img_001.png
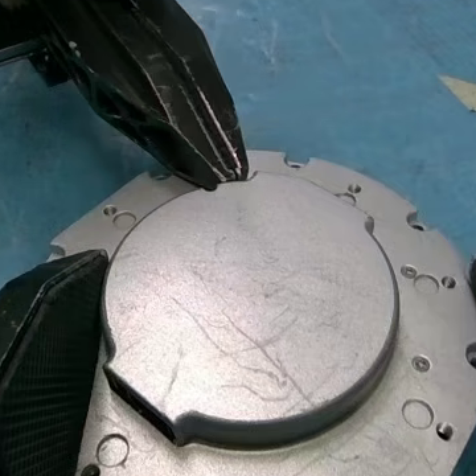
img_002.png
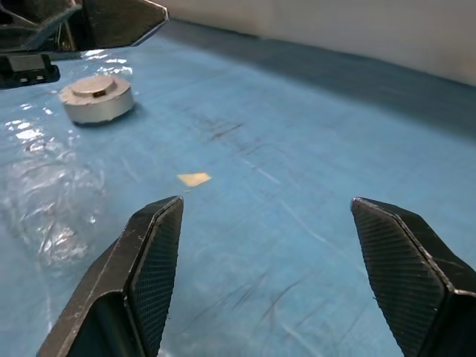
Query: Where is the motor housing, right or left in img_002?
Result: left
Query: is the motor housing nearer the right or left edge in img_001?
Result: right
